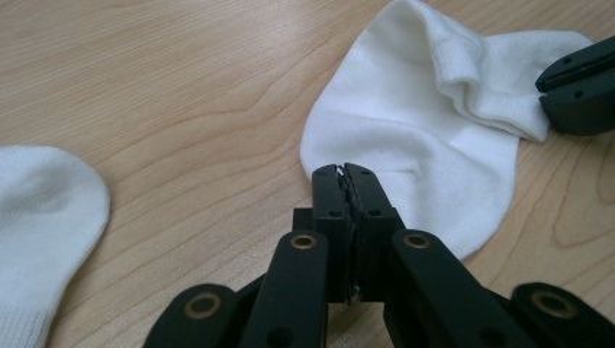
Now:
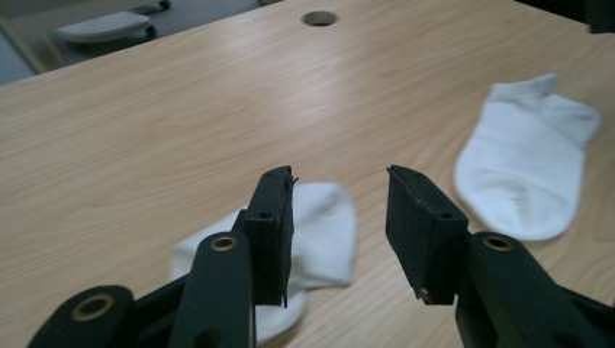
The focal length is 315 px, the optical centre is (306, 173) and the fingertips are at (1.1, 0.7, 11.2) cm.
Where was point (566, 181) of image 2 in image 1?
[498, 139]
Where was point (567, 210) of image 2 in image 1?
[501, 195]
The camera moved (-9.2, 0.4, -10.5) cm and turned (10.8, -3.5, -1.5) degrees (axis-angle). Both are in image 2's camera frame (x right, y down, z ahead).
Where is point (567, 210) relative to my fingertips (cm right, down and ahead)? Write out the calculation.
Match in image 1: (501, 195)
Lens distortion: small
Without the rotation = (501, 195) rotated by (-10.8, 3.5, 1.5) degrees = (535, 264)
Shift in y = 264 − 210 = 54 px
Pixels from centre = 264 − 173 = 91 px
Depth = (focal length × move down − pixels from centre × move ahead) / shift = (315 × 0.4 − 91 × (-10.5)) / 54 = (126 − (-955.5)) / 54 = 1081.5 / 54 = 20.0 cm
Right of the camera ≈ 16.8 cm
Down from the camera ≈ 2.4 cm
Offset = (right, down, depth) − fingertips = (16.8, 2.4, 20.0) − (1.1, 0.7, 11.2) = (15.7, 1.7, 8.8) cm
Between the fingers? no
